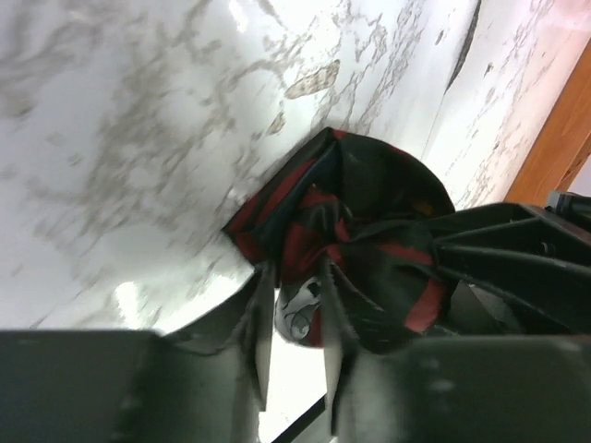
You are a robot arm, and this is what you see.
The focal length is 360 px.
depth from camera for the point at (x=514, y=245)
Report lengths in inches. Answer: 6 in
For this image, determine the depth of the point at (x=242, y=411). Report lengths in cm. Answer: 8 cm
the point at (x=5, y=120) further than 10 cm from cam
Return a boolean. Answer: False
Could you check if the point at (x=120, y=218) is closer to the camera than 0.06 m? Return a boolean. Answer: False
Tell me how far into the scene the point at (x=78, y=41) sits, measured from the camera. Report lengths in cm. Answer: 7 cm
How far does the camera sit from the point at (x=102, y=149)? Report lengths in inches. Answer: 3 in
